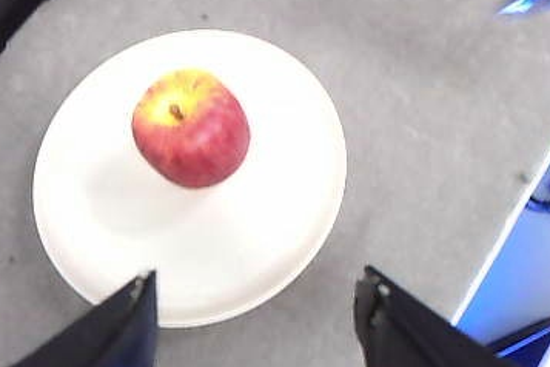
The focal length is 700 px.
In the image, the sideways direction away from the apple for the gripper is right.
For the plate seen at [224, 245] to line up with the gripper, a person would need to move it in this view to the right.
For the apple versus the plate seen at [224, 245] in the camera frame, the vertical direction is up.
